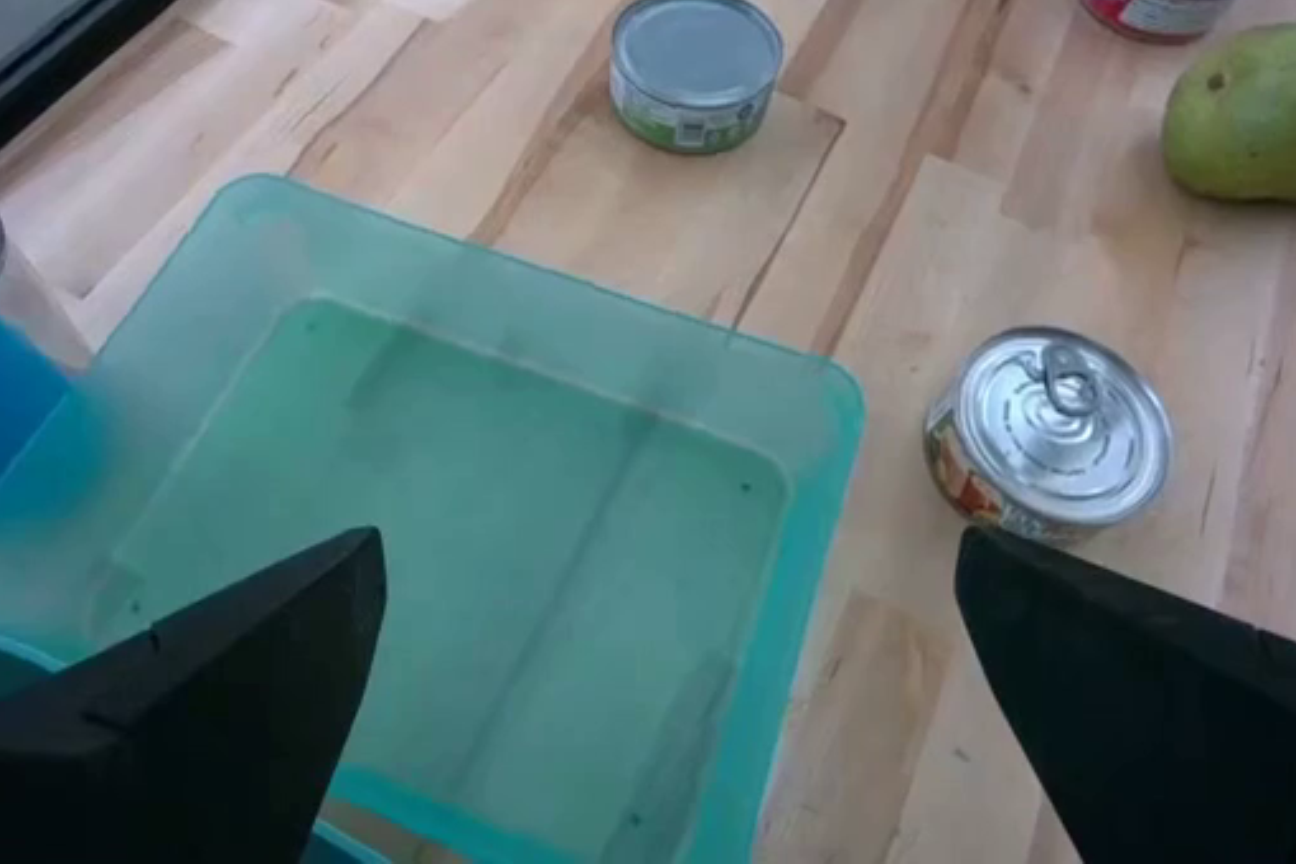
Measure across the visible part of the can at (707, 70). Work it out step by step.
Actual span ≈ 8.0 cm
Edges: (610, 63), (775, 76)
Span in pixels = sqrt((775 - 610)^2 + (76 - 63)^2) = 166 px
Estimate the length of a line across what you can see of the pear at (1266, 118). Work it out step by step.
Actual span ≈ 7.9 cm
Edges: (1250, 200), (1285, 23)
Span in pixels = sqrt((1285 - 1250)^2 + (200 - 23)^2) = 180 px
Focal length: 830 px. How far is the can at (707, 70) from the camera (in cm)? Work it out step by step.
Depth = focal length * actual span / span in pixels = 830 * 8.0 / 166 = 40.0 cm
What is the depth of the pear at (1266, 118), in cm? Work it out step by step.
Depth = focal length * actual span / span in pixels = 830 * 7.9 / 180 = 36.4 cm
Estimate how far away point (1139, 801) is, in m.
0.08
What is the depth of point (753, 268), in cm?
38.8
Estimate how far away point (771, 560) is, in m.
0.32
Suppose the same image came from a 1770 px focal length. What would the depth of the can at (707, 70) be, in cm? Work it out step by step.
Depth = focal length * actual span / span in pixels = 1770 * 8.0 / 166 = 85.3 cm
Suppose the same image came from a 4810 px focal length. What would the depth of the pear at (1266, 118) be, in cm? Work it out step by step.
Depth = focal length * actual span / span in pixels = 4810 * 7.9 / 180 = 211.1 cm
